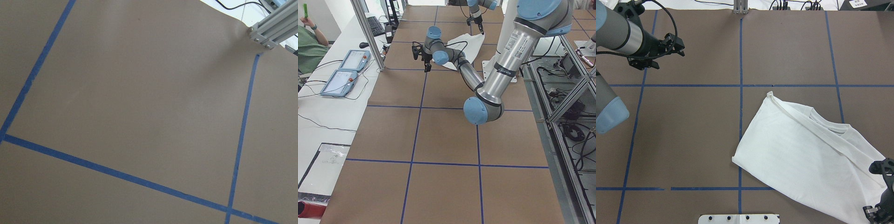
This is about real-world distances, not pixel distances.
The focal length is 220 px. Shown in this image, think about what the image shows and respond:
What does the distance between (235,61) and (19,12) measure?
422 mm

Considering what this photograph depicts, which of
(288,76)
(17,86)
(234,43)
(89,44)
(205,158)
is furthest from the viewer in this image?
(288,76)

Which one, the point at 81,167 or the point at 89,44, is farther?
the point at 89,44

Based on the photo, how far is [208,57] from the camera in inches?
17.79

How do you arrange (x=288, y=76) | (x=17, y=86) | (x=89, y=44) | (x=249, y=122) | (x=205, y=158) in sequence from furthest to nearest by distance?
(x=288, y=76) → (x=249, y=122) → (x=205, y=158) → (x=89, y=44) → (x=17, y=86)

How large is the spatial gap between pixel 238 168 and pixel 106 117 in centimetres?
27.0

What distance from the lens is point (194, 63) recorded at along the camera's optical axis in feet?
1.439

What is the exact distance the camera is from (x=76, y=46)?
0.370m

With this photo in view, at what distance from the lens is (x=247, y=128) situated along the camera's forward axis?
1.463ft

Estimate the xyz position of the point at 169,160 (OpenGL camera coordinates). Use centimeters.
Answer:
(3.6, -8.3, -38.1)

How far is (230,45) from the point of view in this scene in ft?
1.565

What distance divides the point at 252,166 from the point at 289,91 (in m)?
0.212

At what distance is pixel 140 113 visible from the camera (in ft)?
1.254

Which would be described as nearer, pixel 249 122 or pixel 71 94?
pixel 71 94

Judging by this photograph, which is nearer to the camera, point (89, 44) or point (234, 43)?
point (89, 44)

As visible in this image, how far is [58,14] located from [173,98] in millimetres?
249

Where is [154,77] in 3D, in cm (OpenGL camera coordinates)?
(1.0, 6.7, -40.5)

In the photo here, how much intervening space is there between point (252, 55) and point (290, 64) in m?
0.114

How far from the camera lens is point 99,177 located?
13.39 inches

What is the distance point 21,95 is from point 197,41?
34.4cm

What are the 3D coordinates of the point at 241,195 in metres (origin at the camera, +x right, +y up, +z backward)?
(0.175, -0.155, -0.410)

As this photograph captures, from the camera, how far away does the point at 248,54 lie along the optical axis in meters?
0.487

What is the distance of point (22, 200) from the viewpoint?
30.3 cm
